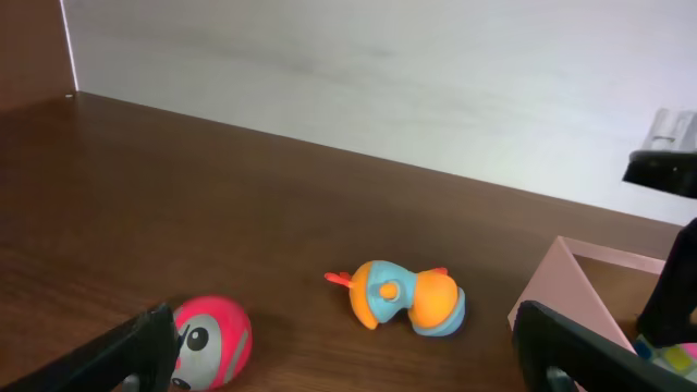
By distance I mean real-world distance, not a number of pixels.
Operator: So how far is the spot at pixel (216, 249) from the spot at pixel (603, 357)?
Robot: 343 millimetres
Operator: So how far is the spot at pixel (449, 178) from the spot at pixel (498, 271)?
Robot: 229 millimetres
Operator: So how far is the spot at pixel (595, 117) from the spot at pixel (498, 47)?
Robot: 192 millimetres
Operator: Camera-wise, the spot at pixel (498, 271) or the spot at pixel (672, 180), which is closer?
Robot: the spot at pixel (672, 180)
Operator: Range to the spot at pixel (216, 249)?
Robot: 354 millimetres
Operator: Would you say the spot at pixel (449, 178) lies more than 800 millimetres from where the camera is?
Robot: no
